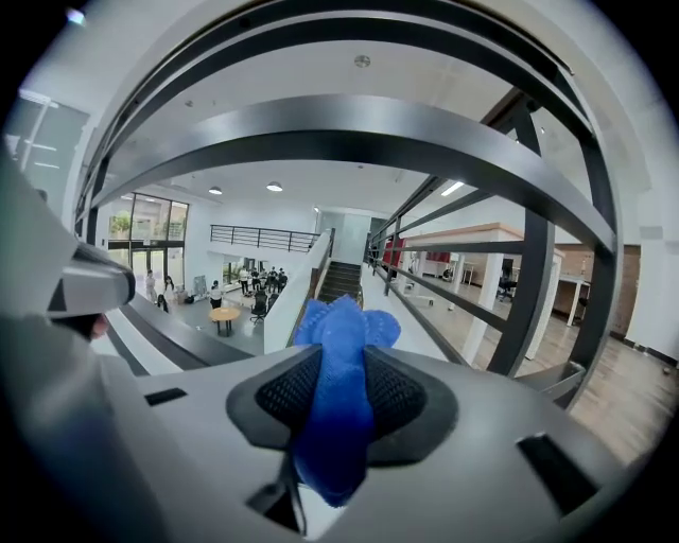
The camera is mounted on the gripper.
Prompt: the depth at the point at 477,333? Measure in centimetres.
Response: about 60 centimeters

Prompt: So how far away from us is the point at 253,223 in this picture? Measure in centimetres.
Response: about 638 centimeters

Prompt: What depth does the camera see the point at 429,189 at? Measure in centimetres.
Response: about 80 centimeters

